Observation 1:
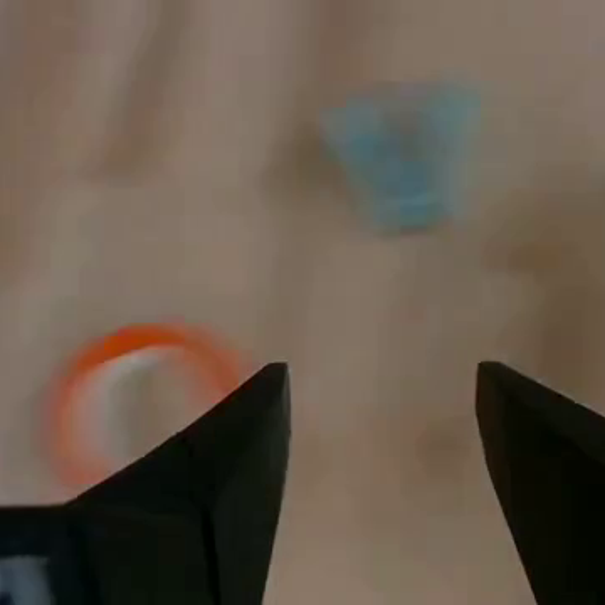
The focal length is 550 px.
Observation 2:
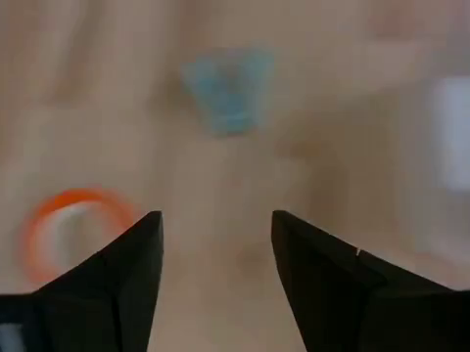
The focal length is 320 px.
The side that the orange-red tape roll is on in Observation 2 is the left.
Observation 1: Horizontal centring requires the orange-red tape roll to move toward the right.
